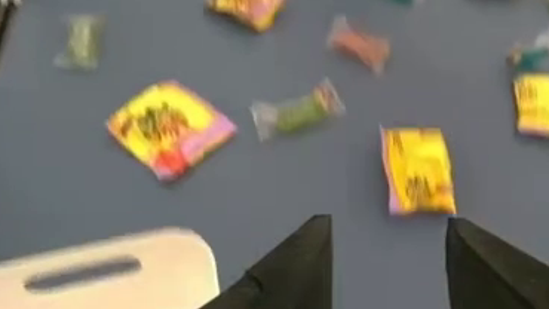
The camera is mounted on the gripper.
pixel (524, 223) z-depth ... 0.340 meters.
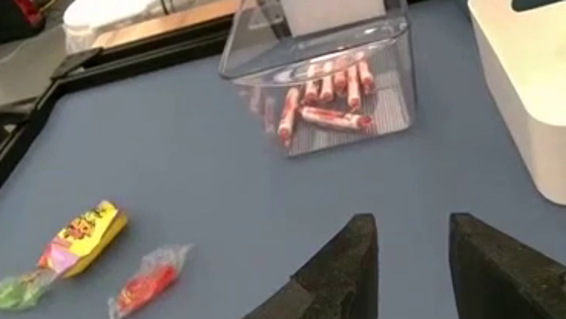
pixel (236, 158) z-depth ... 0.489 meters.
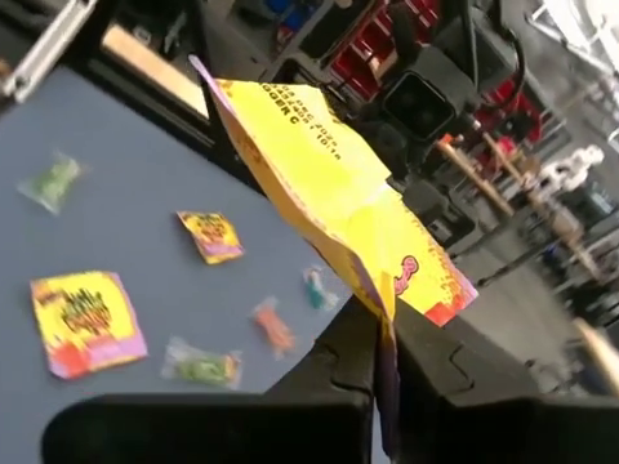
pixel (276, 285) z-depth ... 0.548 meters.
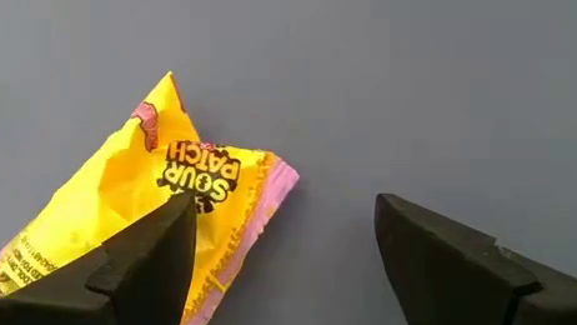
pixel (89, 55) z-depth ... 0.160 meters.
